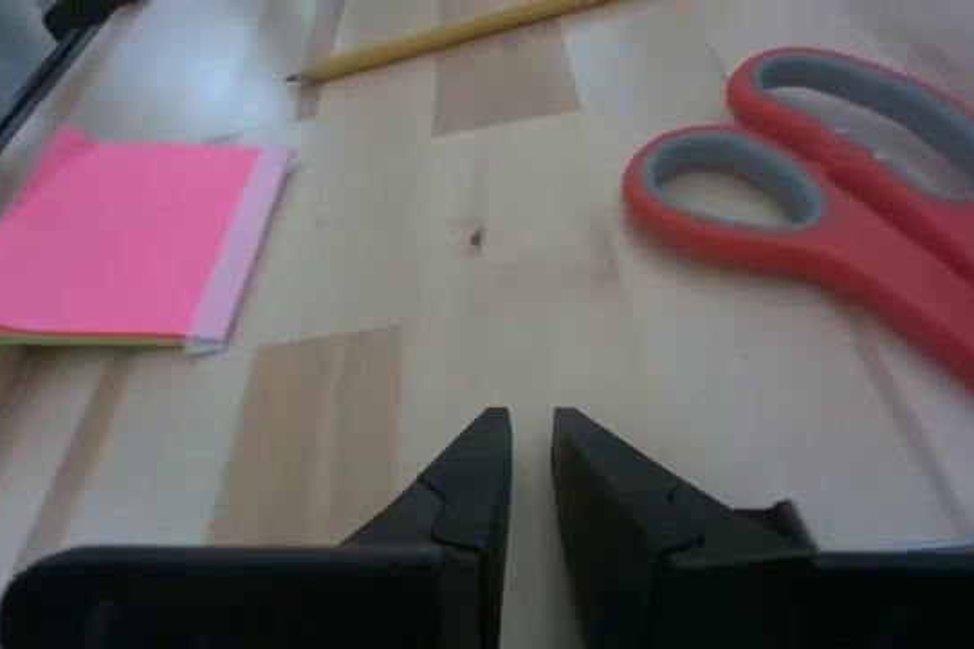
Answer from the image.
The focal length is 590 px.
the scissors sideways distance from gripper (cm): right by 8.0
Up/down (gripper camera) from the gripper's centerline to the scissors: up
the scissors forward distance from tips along the gripper's axis (cm): 1.7
